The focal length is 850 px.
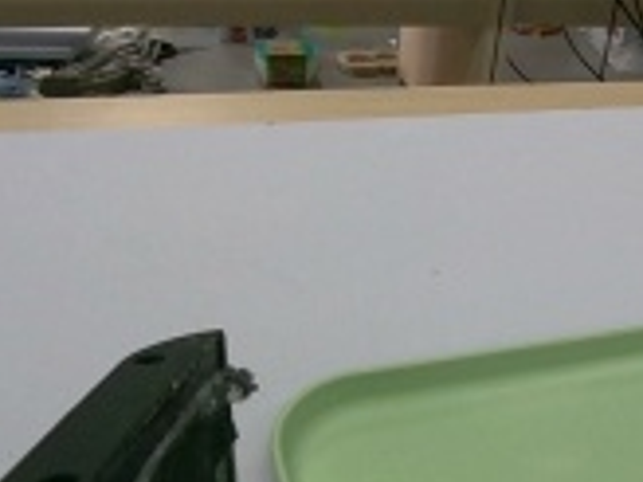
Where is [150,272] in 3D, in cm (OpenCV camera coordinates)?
(-7.0, 1.4, 37.2)

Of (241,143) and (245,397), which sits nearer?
(245,397)

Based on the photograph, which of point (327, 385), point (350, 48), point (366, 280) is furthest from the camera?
point (350, 48)

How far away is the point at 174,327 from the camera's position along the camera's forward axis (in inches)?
13.38

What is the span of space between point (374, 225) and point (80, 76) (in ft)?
6.957

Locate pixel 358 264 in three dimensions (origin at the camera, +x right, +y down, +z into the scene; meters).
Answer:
(0.017, 0.011, 0.378)

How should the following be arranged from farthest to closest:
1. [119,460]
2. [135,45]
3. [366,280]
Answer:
[135,45] → [366,280] → [119,460]

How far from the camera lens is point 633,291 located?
14.16 inches

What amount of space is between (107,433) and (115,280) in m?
0.295

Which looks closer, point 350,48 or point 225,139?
point 225,139

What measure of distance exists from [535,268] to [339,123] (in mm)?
172

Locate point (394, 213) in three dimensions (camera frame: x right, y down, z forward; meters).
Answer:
(0.036, -0.013, 0.416)

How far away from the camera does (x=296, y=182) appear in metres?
0.443

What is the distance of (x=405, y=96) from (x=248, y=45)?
2196 mm

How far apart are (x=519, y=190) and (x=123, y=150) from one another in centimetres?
20.6

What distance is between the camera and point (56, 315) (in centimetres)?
34.7

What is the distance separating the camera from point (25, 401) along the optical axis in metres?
0.305

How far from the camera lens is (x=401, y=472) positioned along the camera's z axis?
26.8 centimetres

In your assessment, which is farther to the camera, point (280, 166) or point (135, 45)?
point (135, 45)

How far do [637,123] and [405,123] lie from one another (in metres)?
0.147

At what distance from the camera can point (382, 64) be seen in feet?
8.585

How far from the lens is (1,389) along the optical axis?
31.0 centimetres

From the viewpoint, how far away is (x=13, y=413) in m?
0.300
